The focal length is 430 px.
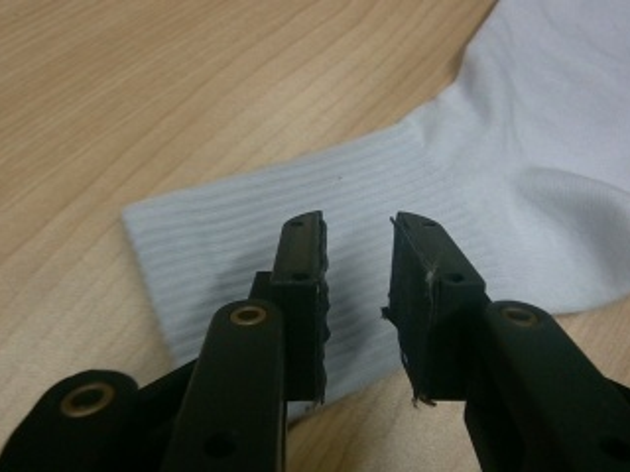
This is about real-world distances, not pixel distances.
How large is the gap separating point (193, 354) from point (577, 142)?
0.488ft

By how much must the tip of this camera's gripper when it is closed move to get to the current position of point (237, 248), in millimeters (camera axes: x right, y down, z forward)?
(-33, -4, 12)

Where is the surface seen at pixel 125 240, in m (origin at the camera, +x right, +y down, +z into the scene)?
(-0.056, 0.001, 0.126)

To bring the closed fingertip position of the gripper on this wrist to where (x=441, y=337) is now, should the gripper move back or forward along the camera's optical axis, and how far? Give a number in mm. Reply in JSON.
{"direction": "back", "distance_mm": 38}

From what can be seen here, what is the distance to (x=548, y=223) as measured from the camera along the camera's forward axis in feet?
0.451

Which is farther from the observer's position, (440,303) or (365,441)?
(365,441)

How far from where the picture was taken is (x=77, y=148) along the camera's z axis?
135 millimetres

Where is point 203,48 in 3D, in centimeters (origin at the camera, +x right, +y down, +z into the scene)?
(-4.0, -6.8, 15.4)

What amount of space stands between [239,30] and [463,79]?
0.279 feet

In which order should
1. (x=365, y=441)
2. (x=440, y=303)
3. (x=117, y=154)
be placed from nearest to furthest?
(x=440, y=303) → (x=365, y=441) → (x=117, y=154)

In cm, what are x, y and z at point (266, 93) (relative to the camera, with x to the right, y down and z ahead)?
(-1.7, -5.0, 15.0)

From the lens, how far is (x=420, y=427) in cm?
11.5

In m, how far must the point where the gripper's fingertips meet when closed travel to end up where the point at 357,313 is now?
0.018

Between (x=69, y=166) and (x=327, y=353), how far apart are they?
0.097m

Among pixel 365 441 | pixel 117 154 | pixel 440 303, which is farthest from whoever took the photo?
pixel 117 154

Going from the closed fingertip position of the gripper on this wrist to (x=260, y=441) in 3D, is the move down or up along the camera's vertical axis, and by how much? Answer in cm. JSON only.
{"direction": "down", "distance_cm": 1.6}

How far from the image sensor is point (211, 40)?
0.156 meters

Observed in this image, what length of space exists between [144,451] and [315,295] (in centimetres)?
3.5

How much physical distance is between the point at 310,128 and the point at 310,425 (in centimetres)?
9.3

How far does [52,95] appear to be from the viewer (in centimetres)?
14.1

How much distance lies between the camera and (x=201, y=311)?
4.66 inches

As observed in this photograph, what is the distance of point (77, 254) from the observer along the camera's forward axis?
12.3cm

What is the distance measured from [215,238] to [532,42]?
145 mm

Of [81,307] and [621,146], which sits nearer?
[81,307]

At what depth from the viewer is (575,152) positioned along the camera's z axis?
5.95 inches

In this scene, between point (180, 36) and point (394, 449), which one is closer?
point (394, 449)

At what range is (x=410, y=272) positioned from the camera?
8.7 centimetres
